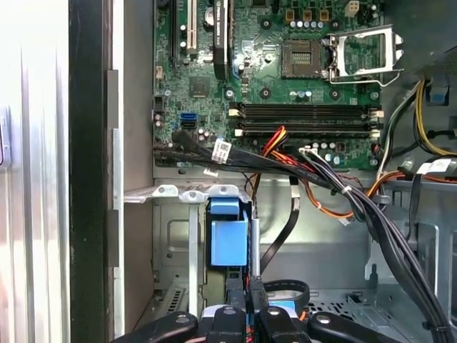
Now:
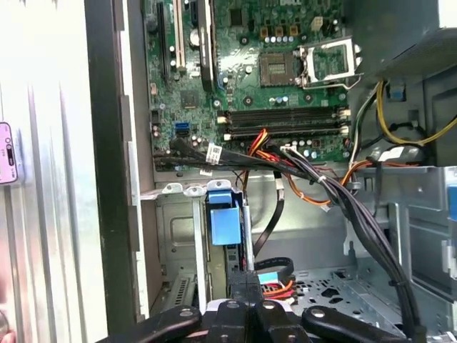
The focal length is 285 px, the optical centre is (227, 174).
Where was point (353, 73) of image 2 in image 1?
[390, 69]
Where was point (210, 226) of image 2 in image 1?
[209, 240]
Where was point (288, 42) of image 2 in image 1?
[317, 28]
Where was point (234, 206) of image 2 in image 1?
[241, 218]
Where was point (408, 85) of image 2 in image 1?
[452, 87]
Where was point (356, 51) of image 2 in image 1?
[397, 42]
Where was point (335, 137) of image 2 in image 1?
[362, 141]
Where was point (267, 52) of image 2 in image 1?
[291, 38]
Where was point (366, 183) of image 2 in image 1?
[394, 197]
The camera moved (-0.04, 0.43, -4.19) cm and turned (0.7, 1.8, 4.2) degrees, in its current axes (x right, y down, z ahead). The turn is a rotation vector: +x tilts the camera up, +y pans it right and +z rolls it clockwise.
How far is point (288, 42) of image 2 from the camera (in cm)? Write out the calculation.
In image 1: (317, 28)
Lens distortion: small
With the camera's turn undone = (317, 28) rotated by (-0.7, -1.8, -4.2) degrees = (296, 28)
Shift in y = 28 - 42 = -14 px
Pixels from centre = 28 - 174 = -146 px
Depth = (focal length * move down - pixels from centre * move ahead) / shift = (285 * 0.43 - (-146) * (-4.19)) / (-14) = (122.55 - 611.74) / (-14) = -489.19 / (-14) = 34.9 cm
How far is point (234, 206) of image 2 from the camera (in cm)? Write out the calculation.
In image 1: (241, 218)
Lens distortion: small
With the camera's turn undone = (241, 218) rotated by (-0.7, -1.8, -4.2) degrees = (235, 221)
Shift in y = 221 - 206 = 15 px
Pixels from centre = 221 - 174 = 47 px
Depth = (focal length * move down - pixels from centre * move ahead) / shift = (285 * 0.43 - 47 * (-4.19)) / 15 = (122.55 - (-196.93)) / 15 = 319.48 / 15 = 21.3 cm
